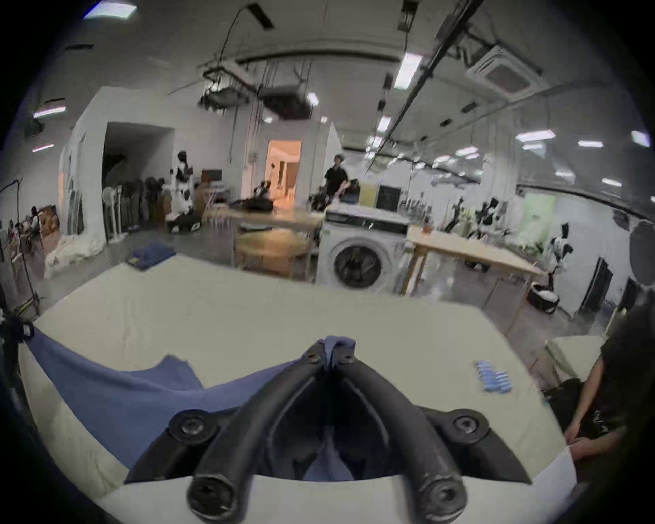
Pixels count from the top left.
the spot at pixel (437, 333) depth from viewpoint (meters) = 0.63
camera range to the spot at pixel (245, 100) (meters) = 3.97
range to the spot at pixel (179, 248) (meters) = 2.42
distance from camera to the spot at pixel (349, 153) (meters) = 6.94
